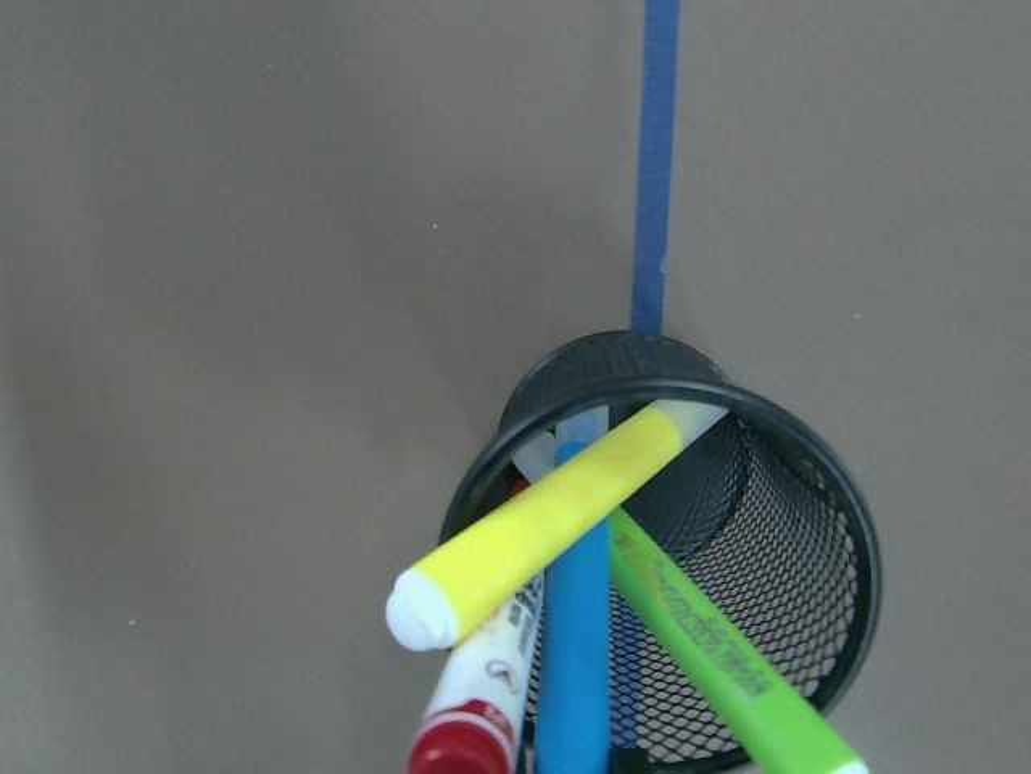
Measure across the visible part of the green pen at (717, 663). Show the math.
Physical size ~ 1.5 cm
Endpoints: (695, 685), (745, 637)
Size in the image = sqrt((745 - 695)**2 + (685 - 637)**2) = 69 px
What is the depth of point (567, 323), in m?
0.236
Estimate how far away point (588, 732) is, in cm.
14.5
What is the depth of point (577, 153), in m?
0.225
